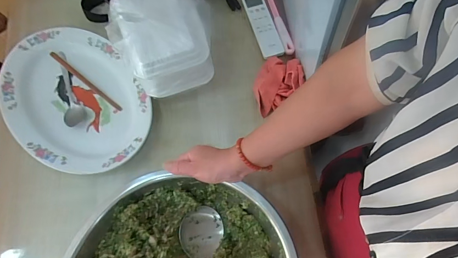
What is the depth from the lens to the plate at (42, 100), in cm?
61.4
